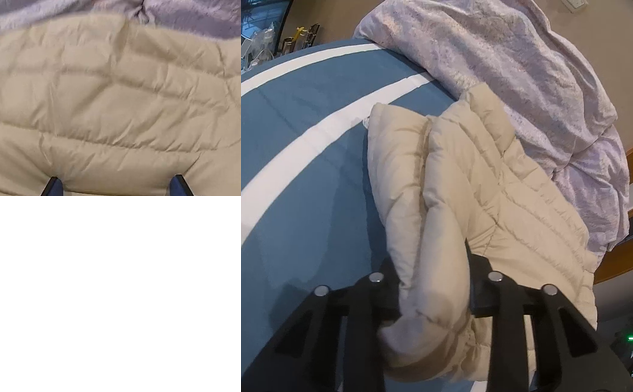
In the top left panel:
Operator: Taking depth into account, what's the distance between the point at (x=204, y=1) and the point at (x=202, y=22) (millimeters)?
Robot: 40 millimetres.
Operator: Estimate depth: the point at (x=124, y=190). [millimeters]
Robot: 113 millimetres.
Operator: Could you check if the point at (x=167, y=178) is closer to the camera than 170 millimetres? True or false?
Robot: True.
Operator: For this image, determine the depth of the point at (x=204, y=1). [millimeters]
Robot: 338 millimetres.
